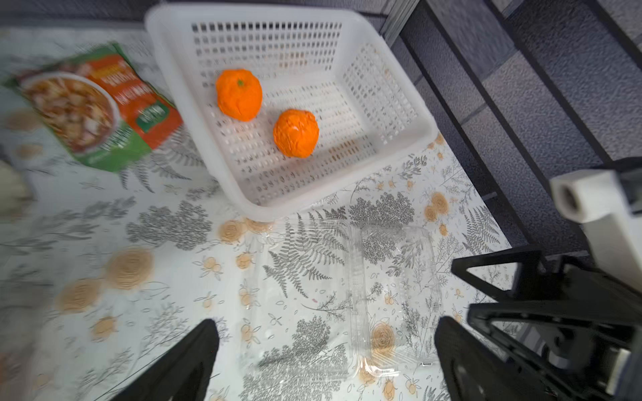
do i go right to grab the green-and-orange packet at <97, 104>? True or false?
false
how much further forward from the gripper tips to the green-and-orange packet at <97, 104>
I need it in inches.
9.0
